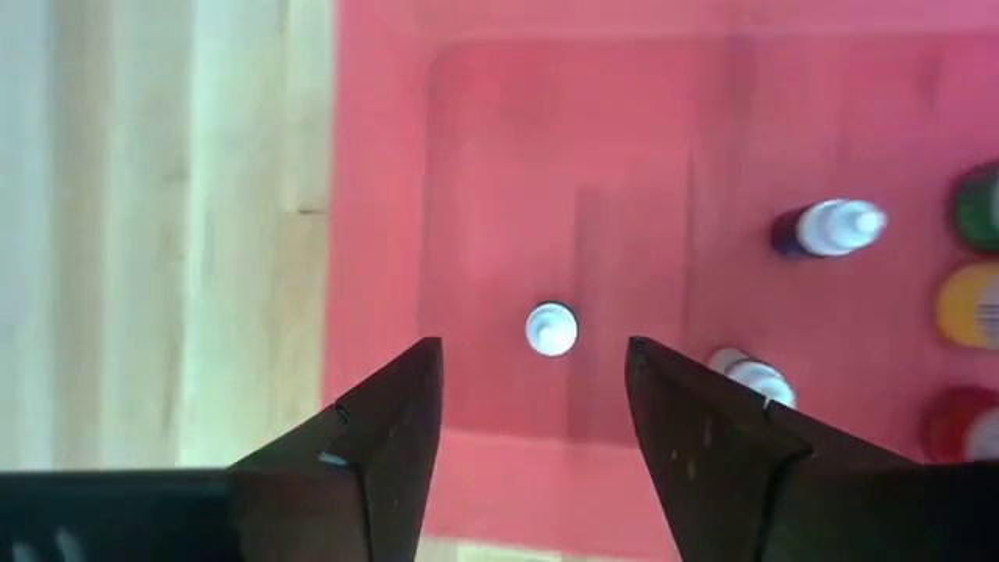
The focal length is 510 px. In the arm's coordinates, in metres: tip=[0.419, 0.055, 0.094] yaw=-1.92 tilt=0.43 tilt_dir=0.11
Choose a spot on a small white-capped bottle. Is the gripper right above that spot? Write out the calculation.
Small white-capped bottle: pixel (550, 330)
Where the gripper would land: (571, 334)
Gap right in the picture ≈ -0.009 m
Gap up in the picture ≈ 0.001 m
Picture right, in the arm's axes = (cos(yaw), sin(yaw)) = (cos(-1.92), sin(-1.92)) = (-0.342, -0.940)
Picture up, in the arm's axes = (-sin(yaw), cos(yaw)) = (0.940, -0.342)
Move = gap right × picture right + gap up × picture up = -0.009 × (-0.342, -0.940) + 0.001 × (0.940, -0.342) = (0.004, 0.008) m
Target = tip + move = (0.419, 0.055) + (0.004, 0.008) = (0.423, 0.063) m
Distance to move = √(0.004² + 0.008²) = 0.009 m
Lined up (within 0.02 m)? 0.009 < 0.02, so yes
